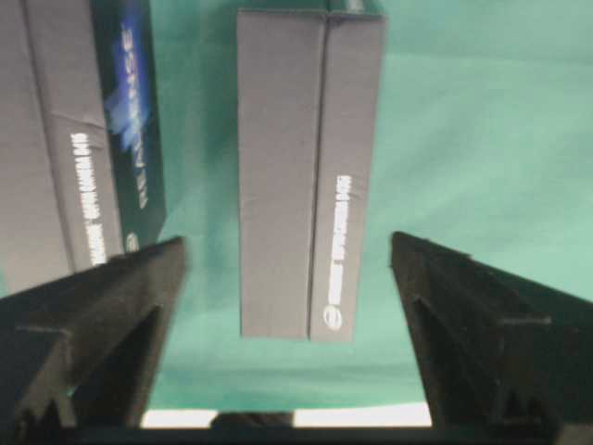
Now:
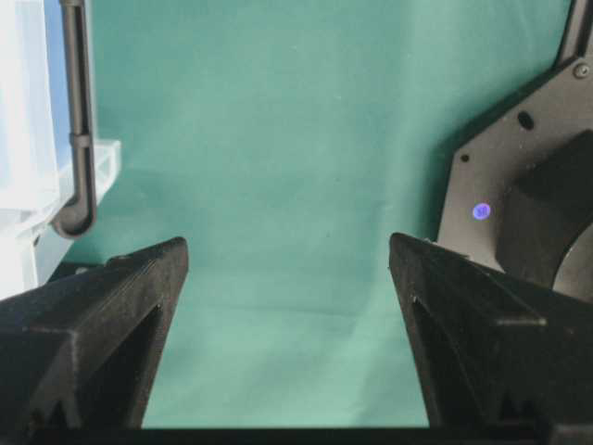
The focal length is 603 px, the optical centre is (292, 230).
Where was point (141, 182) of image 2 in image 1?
out of view
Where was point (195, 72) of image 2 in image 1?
out of view
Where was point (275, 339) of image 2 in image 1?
[581, 112]
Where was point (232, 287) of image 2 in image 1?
[537, 25]
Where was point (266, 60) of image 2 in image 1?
out of view
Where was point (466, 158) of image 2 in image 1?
out of view
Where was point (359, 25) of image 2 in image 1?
out of view
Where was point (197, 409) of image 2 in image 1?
[452, 223]
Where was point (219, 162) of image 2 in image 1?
out of view
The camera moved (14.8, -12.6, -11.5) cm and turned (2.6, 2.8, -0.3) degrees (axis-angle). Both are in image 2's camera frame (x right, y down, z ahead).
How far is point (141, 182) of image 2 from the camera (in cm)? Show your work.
Match in image 1: out of view, so can't triangulate
Estimated depth ≈ 38.5 cm
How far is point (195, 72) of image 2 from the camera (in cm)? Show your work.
Match in image 1: out of view, so can't triangulate
Estimated depth ≈ 35.6 cm
